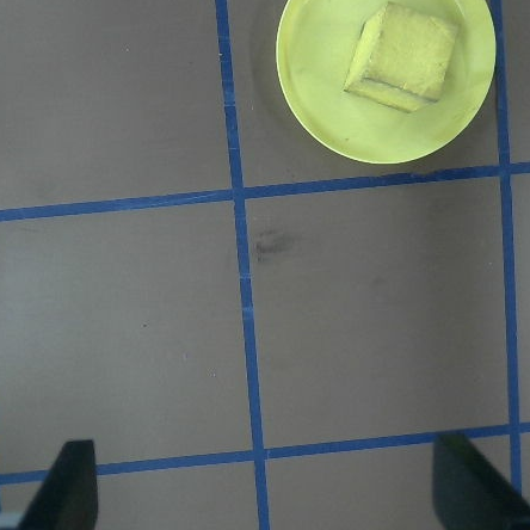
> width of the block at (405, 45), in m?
0.07 m
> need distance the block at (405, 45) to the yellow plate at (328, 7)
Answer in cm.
9 cm
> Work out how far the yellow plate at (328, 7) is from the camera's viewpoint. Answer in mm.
468 mm
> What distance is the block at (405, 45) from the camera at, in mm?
414 mm
